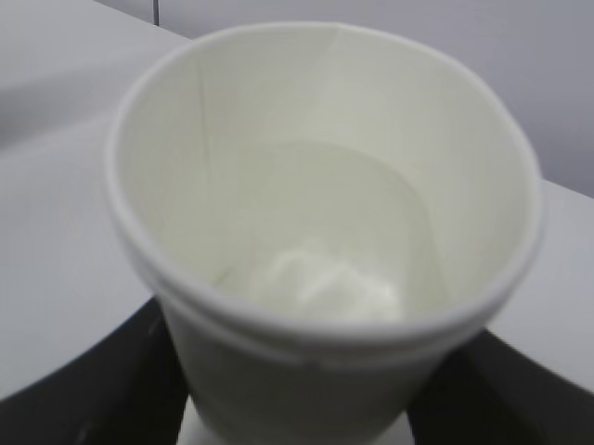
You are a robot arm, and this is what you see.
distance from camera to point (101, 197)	0.214 metres
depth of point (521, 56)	0.296 metres
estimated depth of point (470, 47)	0.310 metres
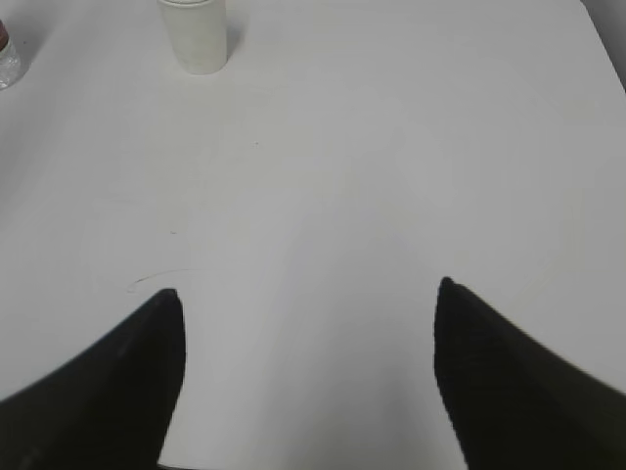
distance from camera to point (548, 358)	0.084 metres
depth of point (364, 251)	0.386 metres
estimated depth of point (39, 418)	0.069 metres
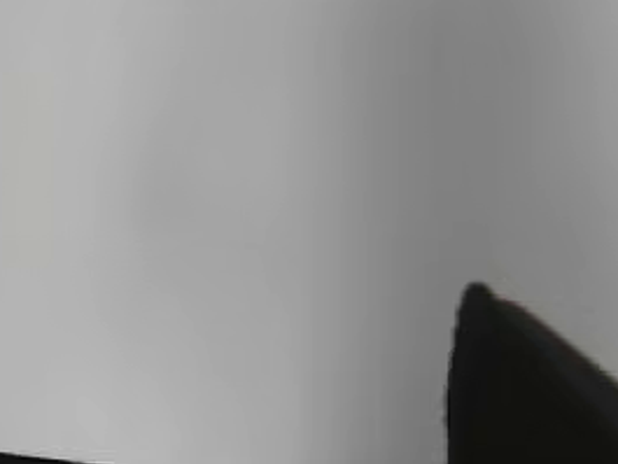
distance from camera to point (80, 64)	0.299 metres
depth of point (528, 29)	0.303 metres
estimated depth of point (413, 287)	0.300 metres
